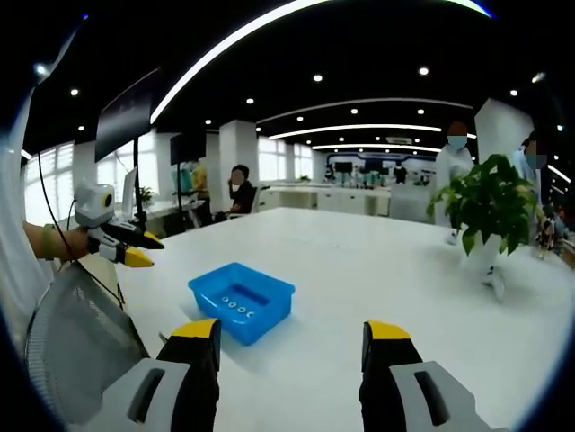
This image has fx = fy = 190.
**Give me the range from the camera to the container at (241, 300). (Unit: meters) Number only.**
0.345

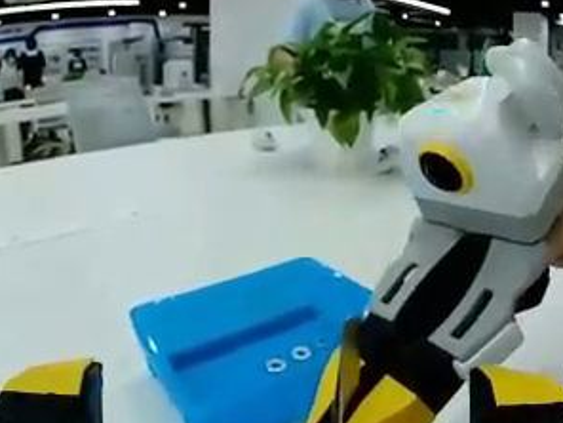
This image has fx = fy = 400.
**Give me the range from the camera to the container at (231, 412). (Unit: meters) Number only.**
0.204

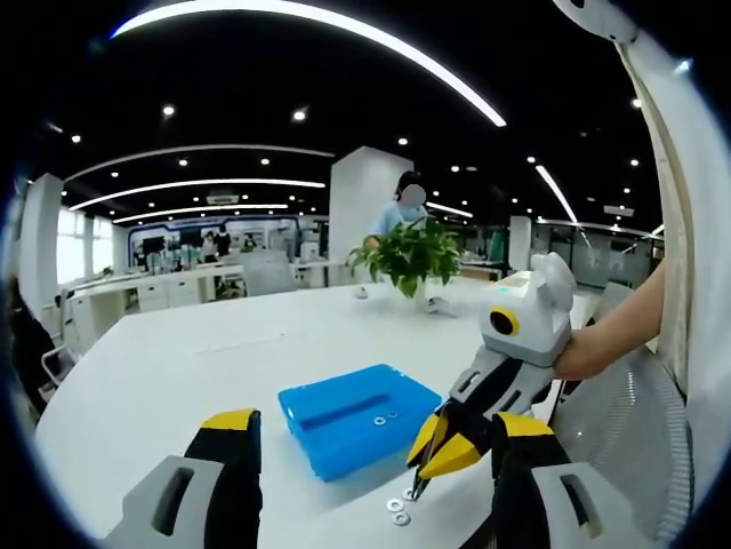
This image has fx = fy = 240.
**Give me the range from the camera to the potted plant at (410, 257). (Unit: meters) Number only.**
0.749

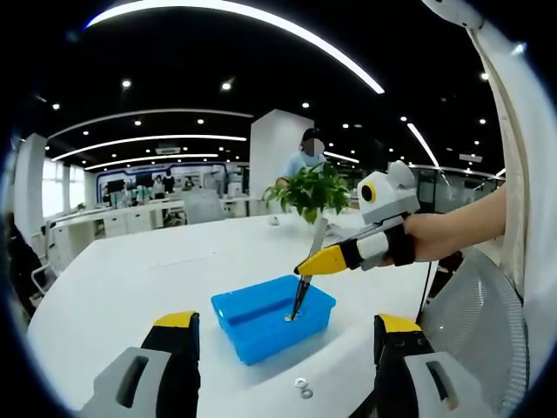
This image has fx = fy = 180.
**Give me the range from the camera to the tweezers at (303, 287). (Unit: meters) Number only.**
0.188

